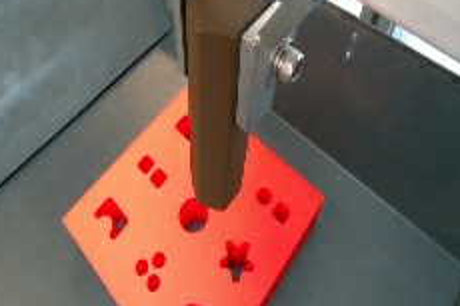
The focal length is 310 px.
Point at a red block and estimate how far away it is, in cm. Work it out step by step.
Position in the image: (173, 265)
Opposite edges: (107, 171), (261, 305)
Apparent size = √((261 - 107)² + (305 - 171)²) = 204 px
Physical size ≈ 23.0 cm
Distance = focal length · physical size / apparent size = 310 · 23.0 / 204 = 35.0 cm
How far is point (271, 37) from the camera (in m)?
0.111
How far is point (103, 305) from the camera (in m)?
0.386
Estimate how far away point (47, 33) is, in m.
0.508
